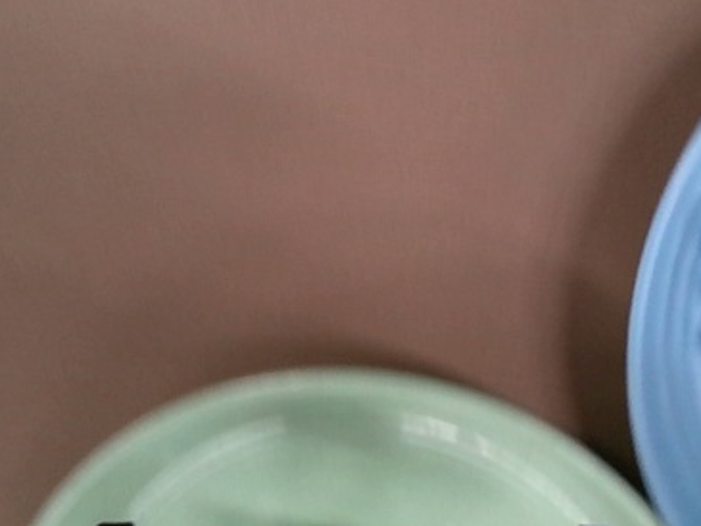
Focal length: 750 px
**Question:** Tell me the distance from the viewpoint to point (375, 465).
(A) 0.764 m (B) 0.206 m (C) 0.107 m (D) 0.397 m
**Answer:** (B)

**Question:** What is the Euclidean distance between point (655, 6) and point (435, 48)?
(A) 0.014 m (B) 0.057 m (C) 0.115 m (D) 0.028 m
**Answer:** (B)

**Question:** Say the depth of point (68, 196).
(A) 0.137 m (B) 0.211 m (C) 0.325 m
**Answer:** (B)

**Question:** what is distance of point (118, 398) to the camera
(A) 0.048 m (B) 0.461 m (C) 0.102 m (D) 0.217 m
**Answer:** (D)

**Question:** In this image, is point (435, 48) over 0.24 m away from the camera?
(A) Yes (B) No
**Answer:** (B)

**Question:** In three-dimensional space, how far apart are point (118, 398) and point (68, 196)?
(A) 0.014 m (B) 0.007 m (C) 0.058 m (D) 0.028 m
**Answer:** (C)

